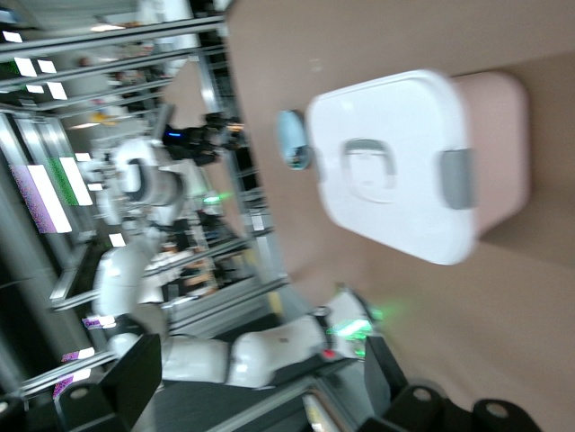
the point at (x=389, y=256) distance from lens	807 mm.
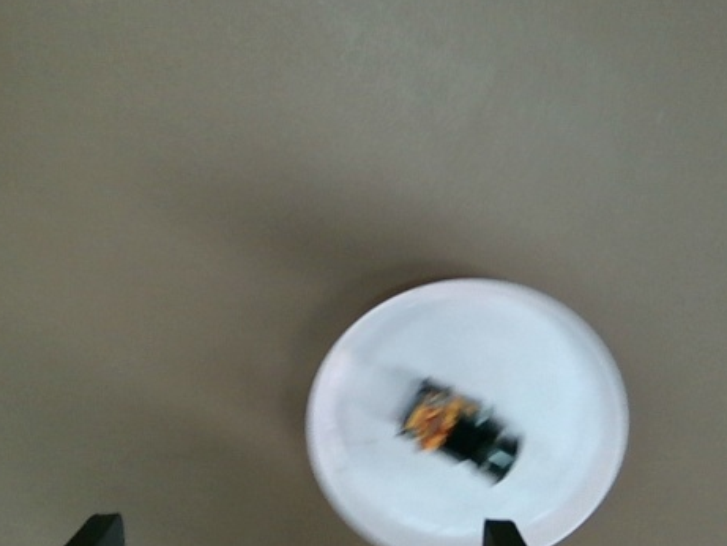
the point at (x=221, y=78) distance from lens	347 mm.
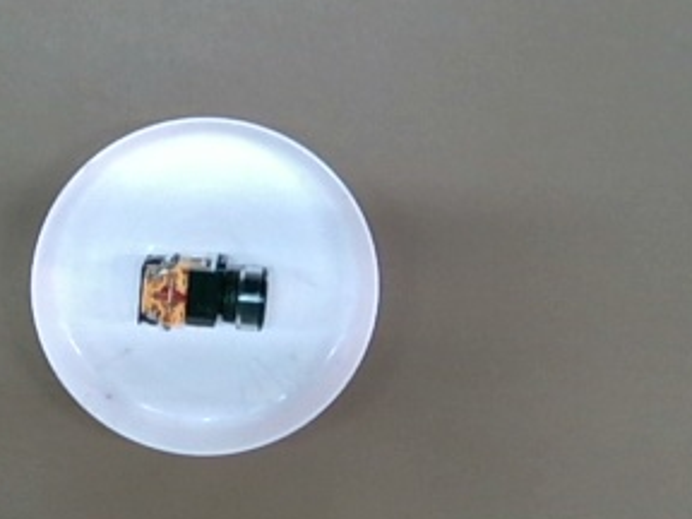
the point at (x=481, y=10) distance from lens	498 mm.
